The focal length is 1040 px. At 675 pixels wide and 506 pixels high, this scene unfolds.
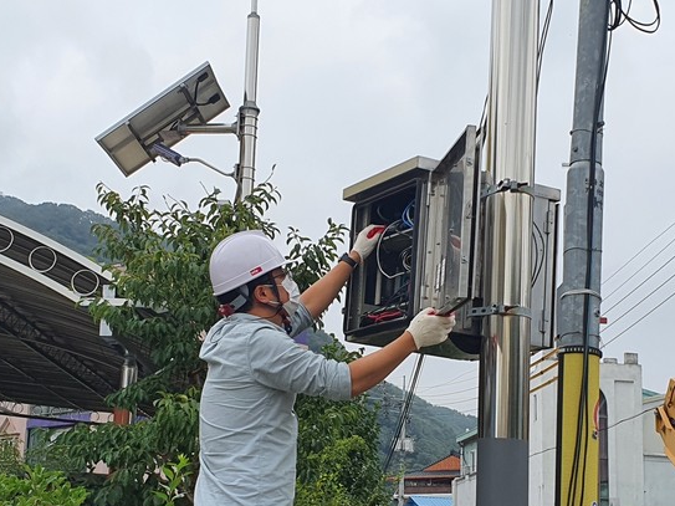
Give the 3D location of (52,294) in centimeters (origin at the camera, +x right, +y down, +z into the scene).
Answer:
(-362, 52, 1318)

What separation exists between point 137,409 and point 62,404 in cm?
1773

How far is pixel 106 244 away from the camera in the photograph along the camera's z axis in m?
8.06

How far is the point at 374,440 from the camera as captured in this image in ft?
54.4

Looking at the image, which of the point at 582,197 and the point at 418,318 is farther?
the point at 582,197

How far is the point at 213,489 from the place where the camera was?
338 cm

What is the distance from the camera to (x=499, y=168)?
3.81m

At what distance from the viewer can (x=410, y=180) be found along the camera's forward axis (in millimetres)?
4137

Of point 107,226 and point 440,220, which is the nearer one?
point 440,220

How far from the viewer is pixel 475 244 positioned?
3.68m

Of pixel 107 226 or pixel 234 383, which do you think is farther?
pixel 107 226

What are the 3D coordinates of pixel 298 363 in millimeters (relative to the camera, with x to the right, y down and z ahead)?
(-124, 356, 3333)

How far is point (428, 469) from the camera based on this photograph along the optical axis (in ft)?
211

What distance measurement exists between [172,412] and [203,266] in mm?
1091

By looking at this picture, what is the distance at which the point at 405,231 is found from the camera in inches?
172

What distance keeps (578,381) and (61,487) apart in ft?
9.96

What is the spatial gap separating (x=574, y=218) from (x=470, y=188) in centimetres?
148

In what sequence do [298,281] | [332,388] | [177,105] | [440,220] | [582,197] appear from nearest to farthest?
[332,388]
[440,220]
[582,197]
[298,281]
[177,105]

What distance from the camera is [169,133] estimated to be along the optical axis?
9945mm

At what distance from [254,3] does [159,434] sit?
4949 millimetres

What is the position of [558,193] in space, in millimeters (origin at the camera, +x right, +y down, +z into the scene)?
(900, -243, 4214)

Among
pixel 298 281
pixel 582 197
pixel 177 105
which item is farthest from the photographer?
pixel 177 105

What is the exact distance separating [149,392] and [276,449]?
447 cm
